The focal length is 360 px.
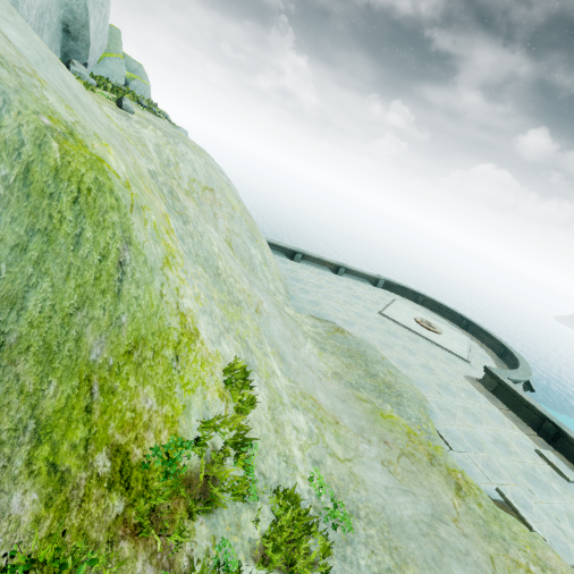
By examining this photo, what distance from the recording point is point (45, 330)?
3.99m

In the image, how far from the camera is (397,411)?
11.2 m

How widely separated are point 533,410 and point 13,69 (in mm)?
19441

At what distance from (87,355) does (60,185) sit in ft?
6.32

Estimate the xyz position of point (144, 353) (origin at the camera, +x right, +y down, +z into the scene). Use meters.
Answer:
(-1.85, 0.86, 4.86)

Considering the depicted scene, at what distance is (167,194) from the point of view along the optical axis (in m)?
7.73

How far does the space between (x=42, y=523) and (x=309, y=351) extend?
8.82 metres

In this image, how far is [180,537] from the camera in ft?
15.2

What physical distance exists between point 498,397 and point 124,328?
58.9ft

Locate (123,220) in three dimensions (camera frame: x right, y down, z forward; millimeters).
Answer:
(-2092, -859, 4692)

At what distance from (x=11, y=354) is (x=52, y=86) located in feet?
12.2

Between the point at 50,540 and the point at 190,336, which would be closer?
the point at 50,540

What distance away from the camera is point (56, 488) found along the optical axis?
3930mm

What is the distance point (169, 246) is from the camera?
19.1 ft

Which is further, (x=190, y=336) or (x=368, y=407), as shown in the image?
(x=368, y=407)

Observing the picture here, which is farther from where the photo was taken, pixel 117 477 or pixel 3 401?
pixel 117 477

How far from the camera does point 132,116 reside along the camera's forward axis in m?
13.0

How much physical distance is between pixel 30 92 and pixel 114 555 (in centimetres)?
514

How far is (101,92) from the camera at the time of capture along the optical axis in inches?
527

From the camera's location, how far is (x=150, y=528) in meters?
4.33

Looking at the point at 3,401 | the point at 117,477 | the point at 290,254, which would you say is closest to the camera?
the point at 3,401

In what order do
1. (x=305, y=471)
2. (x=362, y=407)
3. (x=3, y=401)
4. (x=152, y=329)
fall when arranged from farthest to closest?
1. (x=362, y=407)
2. (x=305, y=471)
3. (x=152, y=329)
4. (x=3, y=401)

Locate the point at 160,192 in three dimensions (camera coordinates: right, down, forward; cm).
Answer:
(-258, -195, 745)
